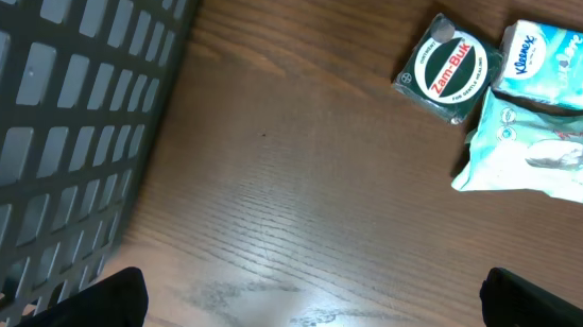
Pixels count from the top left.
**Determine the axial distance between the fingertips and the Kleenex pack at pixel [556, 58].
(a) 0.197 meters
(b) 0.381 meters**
(a)

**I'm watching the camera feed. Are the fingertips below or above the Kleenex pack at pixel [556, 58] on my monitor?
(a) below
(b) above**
(a)

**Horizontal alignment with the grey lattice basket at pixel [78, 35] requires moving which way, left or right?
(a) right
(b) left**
(b)

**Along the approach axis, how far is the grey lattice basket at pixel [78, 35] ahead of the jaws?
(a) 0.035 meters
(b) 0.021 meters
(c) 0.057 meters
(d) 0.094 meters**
(d)

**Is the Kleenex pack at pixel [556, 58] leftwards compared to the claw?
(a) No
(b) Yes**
(a)

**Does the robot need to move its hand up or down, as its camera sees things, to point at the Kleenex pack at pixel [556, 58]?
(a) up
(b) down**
(a)

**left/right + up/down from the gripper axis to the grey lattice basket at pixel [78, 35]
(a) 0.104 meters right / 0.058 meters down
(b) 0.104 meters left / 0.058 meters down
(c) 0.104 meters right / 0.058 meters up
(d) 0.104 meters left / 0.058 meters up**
(d)

